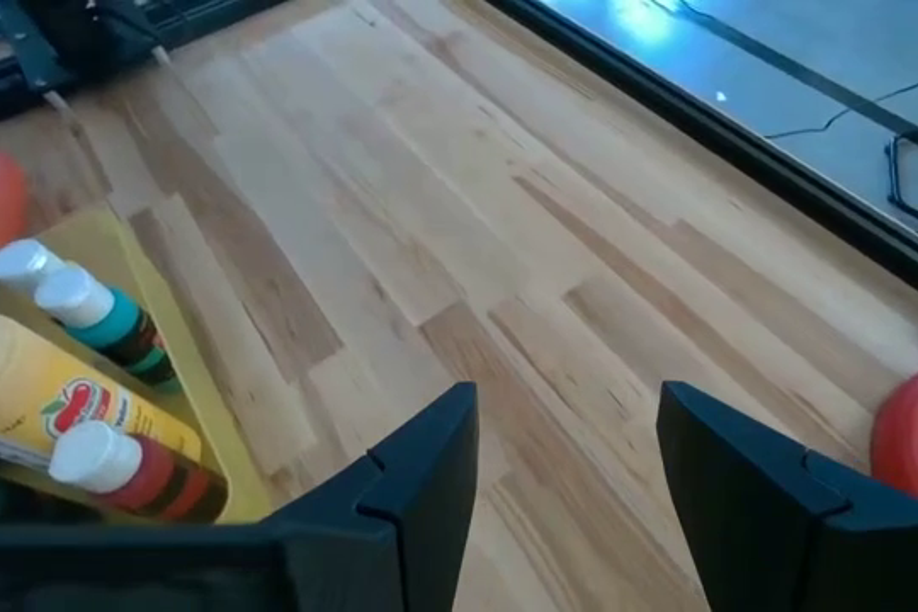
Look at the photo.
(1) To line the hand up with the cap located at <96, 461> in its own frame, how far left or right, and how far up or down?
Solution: 194 mm to the left; 88 mm down
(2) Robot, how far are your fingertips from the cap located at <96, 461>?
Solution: 234 mm
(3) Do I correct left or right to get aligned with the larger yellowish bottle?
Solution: left
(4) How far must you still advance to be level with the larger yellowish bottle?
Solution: 106 mm
